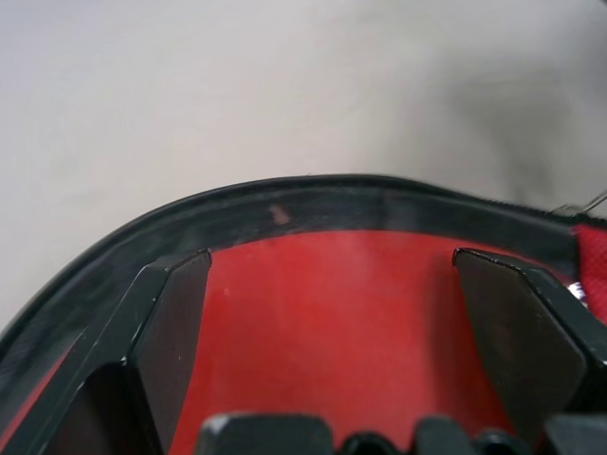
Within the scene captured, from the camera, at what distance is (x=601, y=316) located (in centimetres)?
9.1

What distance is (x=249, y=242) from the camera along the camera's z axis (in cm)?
11.7

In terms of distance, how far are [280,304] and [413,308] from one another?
0.036 meters

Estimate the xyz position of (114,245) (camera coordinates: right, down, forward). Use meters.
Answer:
(-0.059, 0.006, 0.119)

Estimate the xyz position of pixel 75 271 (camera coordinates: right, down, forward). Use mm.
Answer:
(-68, 13, 114)

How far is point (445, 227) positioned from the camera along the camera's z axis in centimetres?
11.6

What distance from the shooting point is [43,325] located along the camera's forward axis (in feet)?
0.349

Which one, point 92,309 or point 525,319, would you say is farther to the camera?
point 92,309

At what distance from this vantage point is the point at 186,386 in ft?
0.255

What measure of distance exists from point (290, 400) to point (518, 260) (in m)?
0.061

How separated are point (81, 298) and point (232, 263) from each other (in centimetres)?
4.4

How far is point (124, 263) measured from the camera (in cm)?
11.4

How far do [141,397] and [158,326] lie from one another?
1.1cm

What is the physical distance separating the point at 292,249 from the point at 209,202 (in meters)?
0.033

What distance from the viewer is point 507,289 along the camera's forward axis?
0.078 meters

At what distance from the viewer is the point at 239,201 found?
0.125 metres

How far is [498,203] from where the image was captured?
11.5cm

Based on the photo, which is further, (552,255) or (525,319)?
(552,255)

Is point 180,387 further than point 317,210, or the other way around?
point 317,210

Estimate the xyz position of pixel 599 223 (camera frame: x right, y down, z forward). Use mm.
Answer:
(80, -1, 103)

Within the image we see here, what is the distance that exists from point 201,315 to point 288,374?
0.085ft
